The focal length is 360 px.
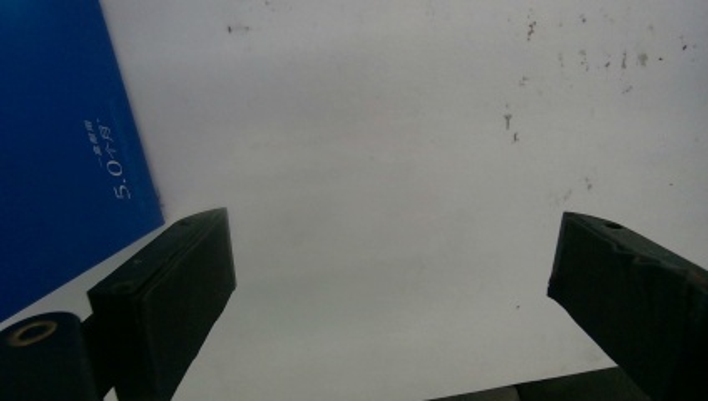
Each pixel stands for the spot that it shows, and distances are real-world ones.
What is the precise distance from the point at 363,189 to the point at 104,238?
11.5 centimetres

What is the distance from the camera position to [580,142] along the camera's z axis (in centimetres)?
19.5

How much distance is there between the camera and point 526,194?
19.9 centimetres

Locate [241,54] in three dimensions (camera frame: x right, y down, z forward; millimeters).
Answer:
(-54, -70, 172)

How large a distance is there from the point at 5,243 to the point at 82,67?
7.8 centimetres

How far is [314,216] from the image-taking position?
7.58 inches

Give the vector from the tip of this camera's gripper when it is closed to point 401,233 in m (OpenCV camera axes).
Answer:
(0.016, 0.010, 0.085)

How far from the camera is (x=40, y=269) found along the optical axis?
106mm

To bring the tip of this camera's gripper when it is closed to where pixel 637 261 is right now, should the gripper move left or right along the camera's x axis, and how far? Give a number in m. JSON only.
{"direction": "right", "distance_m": 0.043}

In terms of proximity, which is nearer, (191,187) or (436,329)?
(191,187)

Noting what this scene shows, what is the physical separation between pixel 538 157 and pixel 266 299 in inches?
6.59

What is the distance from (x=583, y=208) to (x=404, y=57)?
131mm

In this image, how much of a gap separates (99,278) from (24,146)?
0.351 ft

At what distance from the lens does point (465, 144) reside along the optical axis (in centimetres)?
19.0

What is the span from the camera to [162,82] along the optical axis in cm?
17.2

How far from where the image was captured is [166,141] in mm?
178

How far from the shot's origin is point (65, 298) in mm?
192

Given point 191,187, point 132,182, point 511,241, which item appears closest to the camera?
point 132,182

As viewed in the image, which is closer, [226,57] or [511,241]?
[226,57]

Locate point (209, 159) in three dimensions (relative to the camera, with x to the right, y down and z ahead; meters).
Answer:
(-0.073, -0.021, 0.182)

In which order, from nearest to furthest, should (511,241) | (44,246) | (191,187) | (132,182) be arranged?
(44,246) → (132,182) → (191,187) → (511,241)

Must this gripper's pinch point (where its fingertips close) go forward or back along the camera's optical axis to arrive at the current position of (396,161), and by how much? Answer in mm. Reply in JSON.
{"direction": "forward", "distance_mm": 76}

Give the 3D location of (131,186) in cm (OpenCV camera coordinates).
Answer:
(-9.9, -0.7, 16.0)

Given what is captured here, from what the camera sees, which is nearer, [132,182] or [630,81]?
[132,182]

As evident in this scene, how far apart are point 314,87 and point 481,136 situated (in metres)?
0.090

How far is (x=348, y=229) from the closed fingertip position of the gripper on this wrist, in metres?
0.083

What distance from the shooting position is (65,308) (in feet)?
0.635
